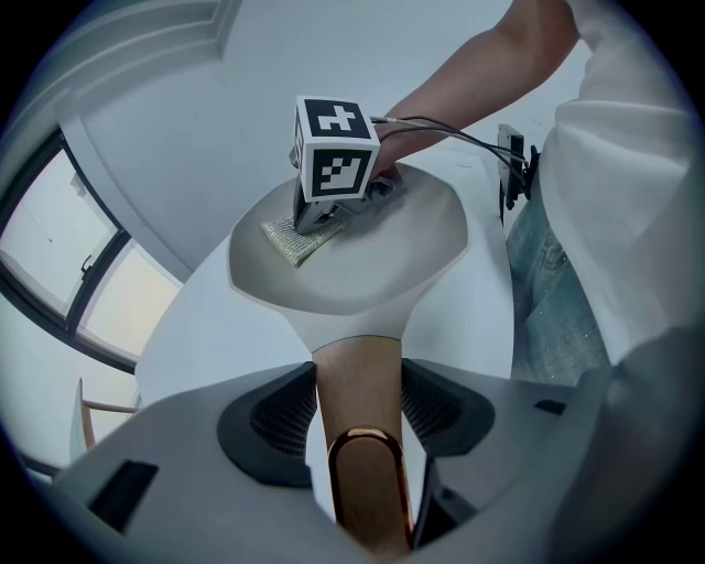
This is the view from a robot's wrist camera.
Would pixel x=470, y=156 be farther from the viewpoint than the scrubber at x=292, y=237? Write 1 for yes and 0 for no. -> 1
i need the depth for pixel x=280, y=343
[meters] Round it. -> Looks like 0.20 meters.
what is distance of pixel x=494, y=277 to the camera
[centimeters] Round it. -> Estimated at 20 centimeters.
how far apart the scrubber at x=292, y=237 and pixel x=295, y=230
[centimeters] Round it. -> Around 2 centimeters.
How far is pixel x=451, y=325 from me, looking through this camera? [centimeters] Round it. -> That's 18 centimeters.
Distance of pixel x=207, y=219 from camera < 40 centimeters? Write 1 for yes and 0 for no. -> 0
